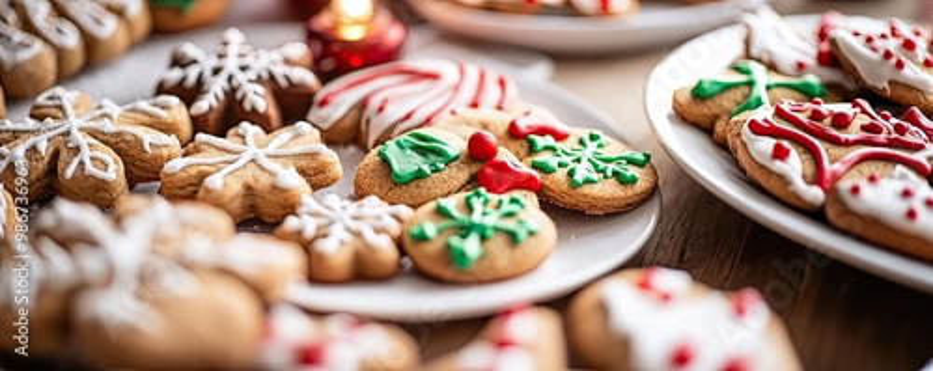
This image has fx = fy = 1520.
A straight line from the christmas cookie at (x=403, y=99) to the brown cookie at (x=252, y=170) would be 9.5 cm long.
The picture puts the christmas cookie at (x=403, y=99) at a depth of 63.2 cm.
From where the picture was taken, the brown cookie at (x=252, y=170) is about 55.9 cm away.
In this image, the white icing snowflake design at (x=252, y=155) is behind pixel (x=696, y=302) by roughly 9.1 cm.
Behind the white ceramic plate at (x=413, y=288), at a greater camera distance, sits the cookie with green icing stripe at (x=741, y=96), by 8.5 cm.
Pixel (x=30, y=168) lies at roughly 56.0 cm from the camera.
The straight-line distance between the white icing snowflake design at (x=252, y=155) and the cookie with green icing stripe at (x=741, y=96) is 19.6 cm.
